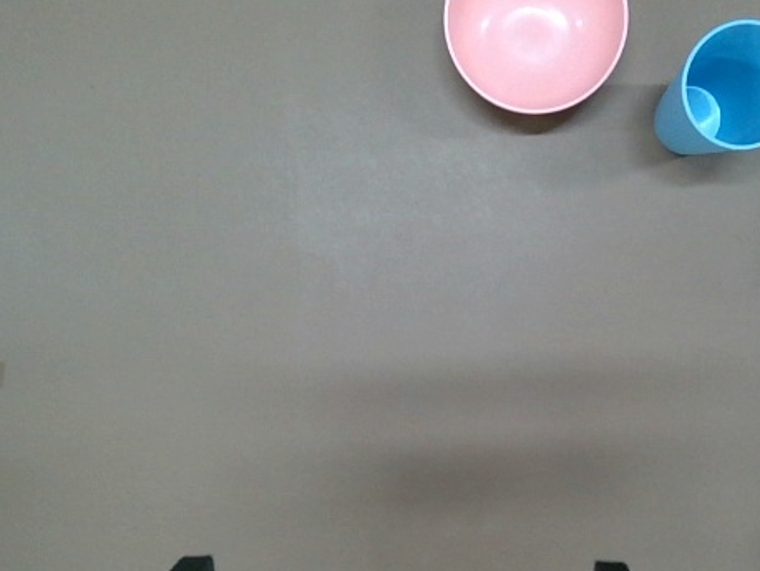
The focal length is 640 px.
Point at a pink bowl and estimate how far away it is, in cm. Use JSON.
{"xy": [535, 7], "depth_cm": 50.4}
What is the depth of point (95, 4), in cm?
51.9
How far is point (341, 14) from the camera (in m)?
0.52
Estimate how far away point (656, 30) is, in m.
0.52
